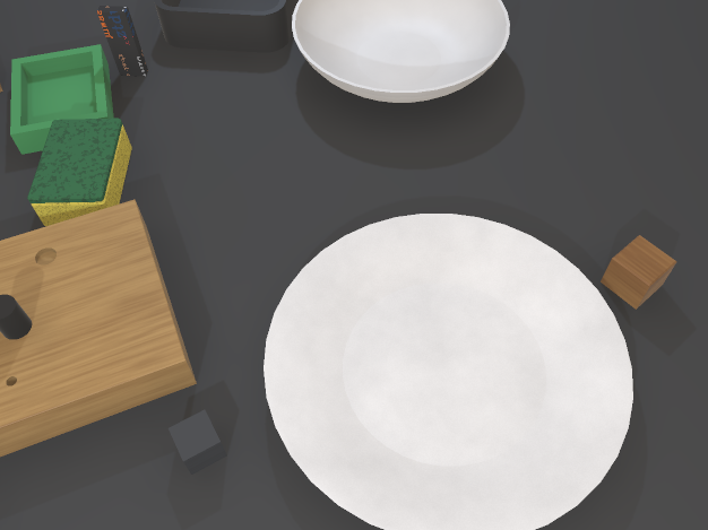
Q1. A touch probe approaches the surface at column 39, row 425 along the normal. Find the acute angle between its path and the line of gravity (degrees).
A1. 90

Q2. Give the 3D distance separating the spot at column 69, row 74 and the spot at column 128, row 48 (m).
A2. 0.065

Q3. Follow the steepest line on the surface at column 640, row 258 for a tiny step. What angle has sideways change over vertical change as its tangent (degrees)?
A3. 90

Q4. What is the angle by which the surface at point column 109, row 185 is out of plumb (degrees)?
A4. 3

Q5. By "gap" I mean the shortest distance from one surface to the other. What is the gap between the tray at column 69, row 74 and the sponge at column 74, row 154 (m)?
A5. 0.005

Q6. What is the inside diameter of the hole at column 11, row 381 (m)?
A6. 0.007

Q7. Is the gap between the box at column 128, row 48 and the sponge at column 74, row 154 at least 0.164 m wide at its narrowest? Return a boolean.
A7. False

